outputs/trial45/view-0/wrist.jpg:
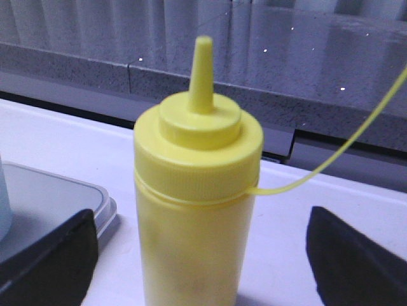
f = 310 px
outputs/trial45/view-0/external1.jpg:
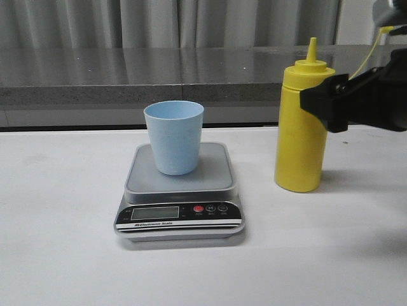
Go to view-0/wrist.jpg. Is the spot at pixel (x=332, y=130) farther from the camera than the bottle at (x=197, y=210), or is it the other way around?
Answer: the spot at pixel (x=332, y=130)
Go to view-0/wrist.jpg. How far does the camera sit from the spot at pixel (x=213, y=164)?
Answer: about 123 millimeters
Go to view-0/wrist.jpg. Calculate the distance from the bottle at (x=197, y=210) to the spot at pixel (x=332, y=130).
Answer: about 273 millimeters
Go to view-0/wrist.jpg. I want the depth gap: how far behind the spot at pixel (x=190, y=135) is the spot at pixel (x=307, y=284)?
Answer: about 140 millimeters
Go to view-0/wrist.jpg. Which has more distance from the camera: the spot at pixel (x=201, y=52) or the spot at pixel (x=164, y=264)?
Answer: the spot at pixel (x=164, y=264)
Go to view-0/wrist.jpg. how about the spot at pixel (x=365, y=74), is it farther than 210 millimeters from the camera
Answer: yes
